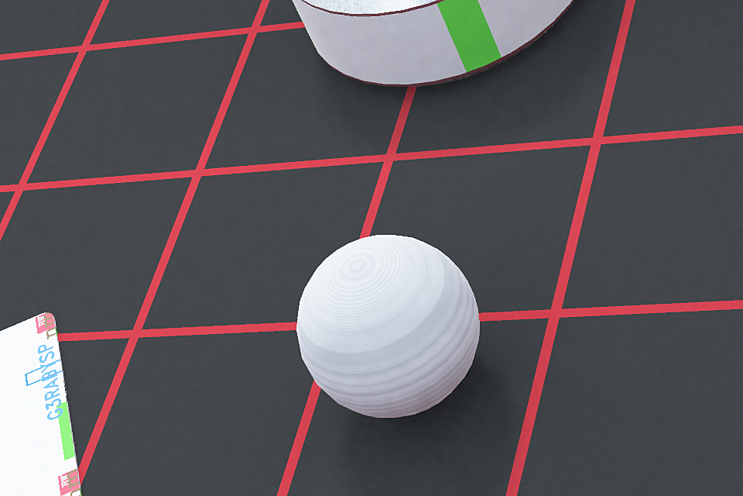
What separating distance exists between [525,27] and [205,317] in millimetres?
116

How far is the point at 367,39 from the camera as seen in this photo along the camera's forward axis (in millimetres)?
609

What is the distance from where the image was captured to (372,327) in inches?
20.13

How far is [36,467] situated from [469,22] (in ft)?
0.53

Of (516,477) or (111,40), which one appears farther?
(111,40)

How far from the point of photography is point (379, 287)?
1.684 feet

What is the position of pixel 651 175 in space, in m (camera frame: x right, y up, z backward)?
(0.070, 0.018, -0.568)

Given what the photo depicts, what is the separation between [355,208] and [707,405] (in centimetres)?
12.6

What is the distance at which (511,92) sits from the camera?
0.61 metres

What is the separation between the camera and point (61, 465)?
0.57 m

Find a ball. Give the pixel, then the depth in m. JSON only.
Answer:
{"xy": [388, 326], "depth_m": 0.511}

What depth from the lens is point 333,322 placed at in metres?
0.52

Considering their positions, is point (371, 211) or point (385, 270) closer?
point (385, 270)

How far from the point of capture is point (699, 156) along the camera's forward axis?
56.6cm

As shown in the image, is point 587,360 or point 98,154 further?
point 98,154

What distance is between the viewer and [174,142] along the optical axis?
644 mm

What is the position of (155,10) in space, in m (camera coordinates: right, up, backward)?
(-0.066, 0.072, -0.692)

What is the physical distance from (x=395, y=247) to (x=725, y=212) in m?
0.09
